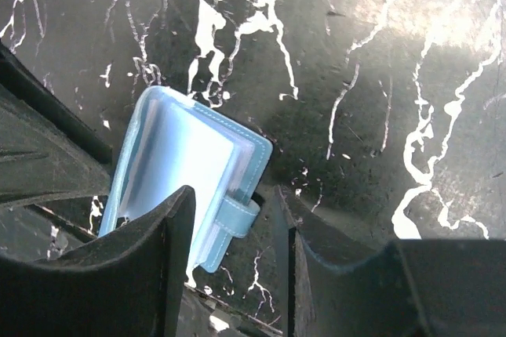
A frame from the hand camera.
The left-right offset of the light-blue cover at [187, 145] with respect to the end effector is 3.0 cm to the left.
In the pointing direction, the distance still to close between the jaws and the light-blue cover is 5.8 cm.
